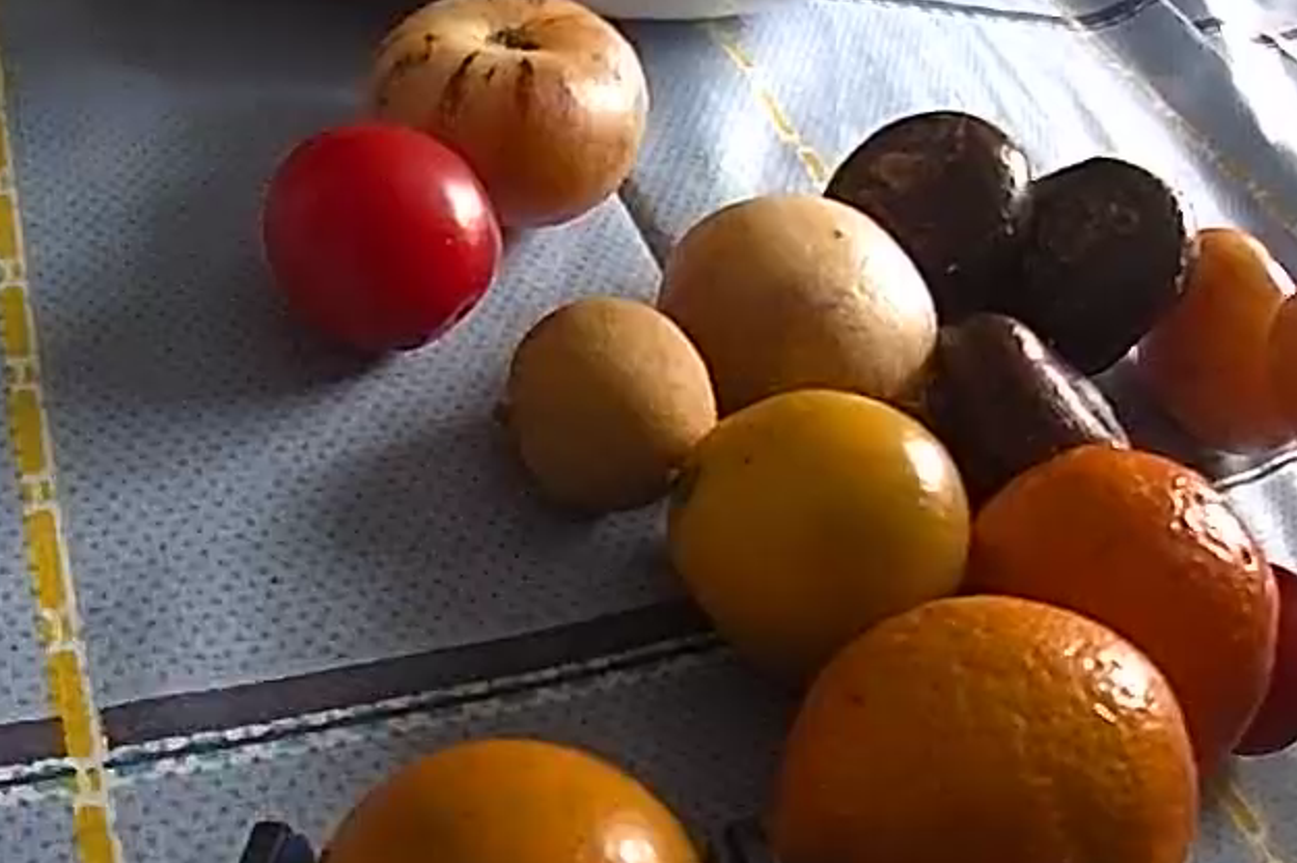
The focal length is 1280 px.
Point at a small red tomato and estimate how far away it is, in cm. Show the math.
Location: (376, 214)
Endpoints: (326, 130), (430, 338)
Size in pixels = √((430 − 326)² + (338 − 130)²) = 233 px
Real size ≈ 3.2 cm
Distance = focal length × real size ÷ size in pixels = 1280 × 3.2 ÷ 233 = 17.6 cm
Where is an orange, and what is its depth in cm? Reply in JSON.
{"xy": [988, 787], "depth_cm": 11.4}
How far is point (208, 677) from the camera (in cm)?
14.5
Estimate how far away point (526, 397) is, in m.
0.166
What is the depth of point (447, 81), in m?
0.179
